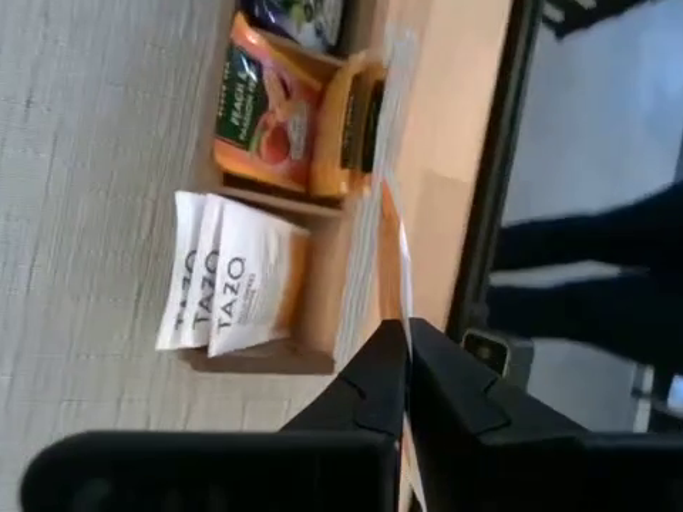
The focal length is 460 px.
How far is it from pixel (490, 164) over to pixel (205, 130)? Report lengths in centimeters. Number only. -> 20.1
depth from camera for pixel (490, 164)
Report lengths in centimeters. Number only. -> 33.7
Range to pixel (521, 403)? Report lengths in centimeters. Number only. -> 6.5
